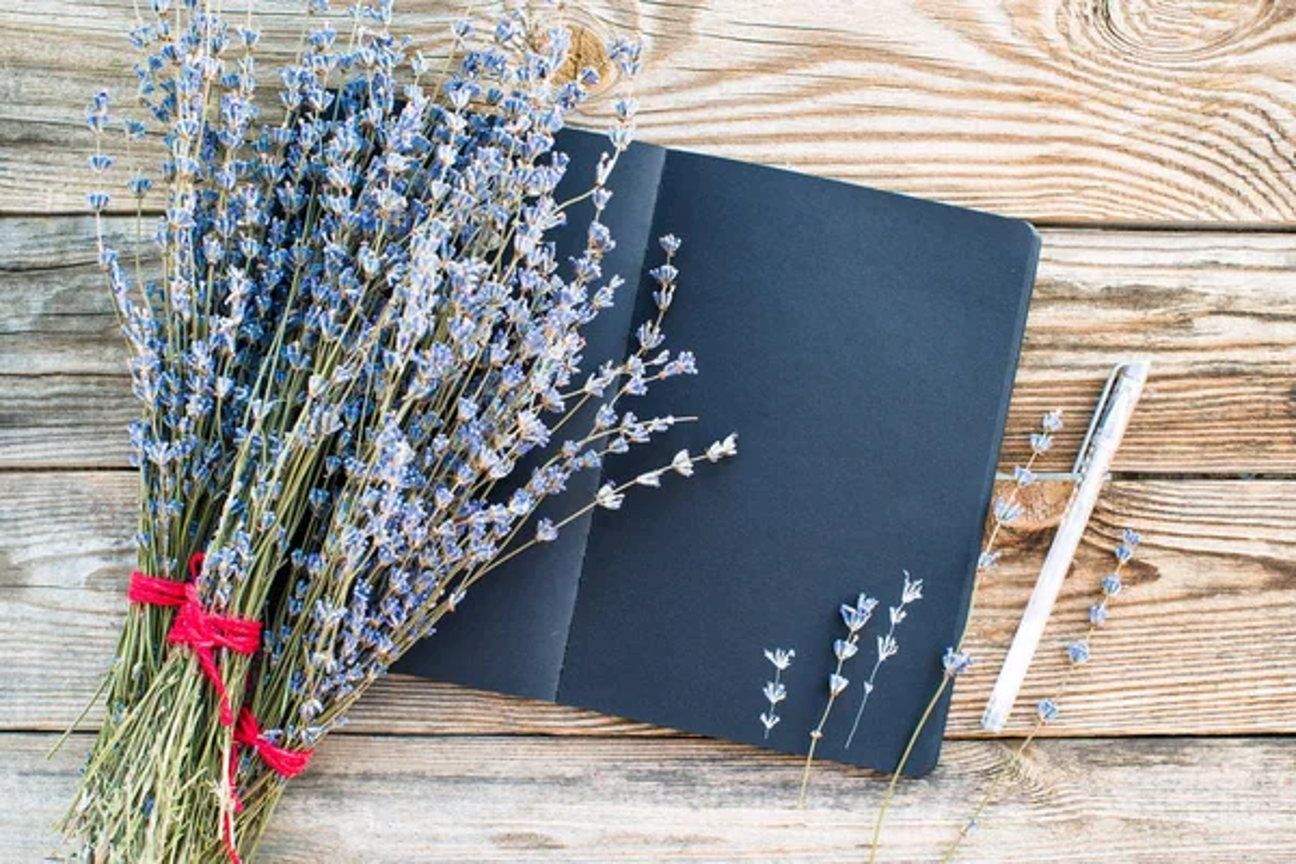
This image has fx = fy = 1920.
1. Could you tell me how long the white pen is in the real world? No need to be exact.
0.15 metres.
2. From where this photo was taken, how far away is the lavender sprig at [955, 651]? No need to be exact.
0.69 metres.
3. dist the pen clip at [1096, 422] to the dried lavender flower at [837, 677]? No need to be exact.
0.14 metres.
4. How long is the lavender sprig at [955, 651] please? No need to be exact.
0.18 metres.
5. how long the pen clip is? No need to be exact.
0.05 metres.
